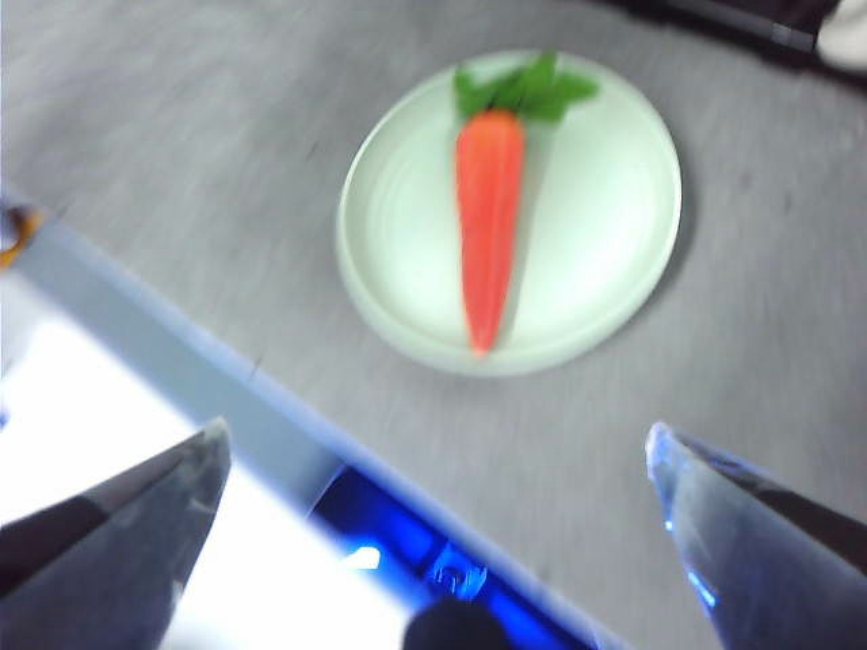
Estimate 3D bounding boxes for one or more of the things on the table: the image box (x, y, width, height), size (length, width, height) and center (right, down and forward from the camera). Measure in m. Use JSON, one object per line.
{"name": "white plate", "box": [337, 54, 344, 321], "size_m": [0.205, 0.199, 0.018], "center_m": [0.037, -0.072, 0.371]}

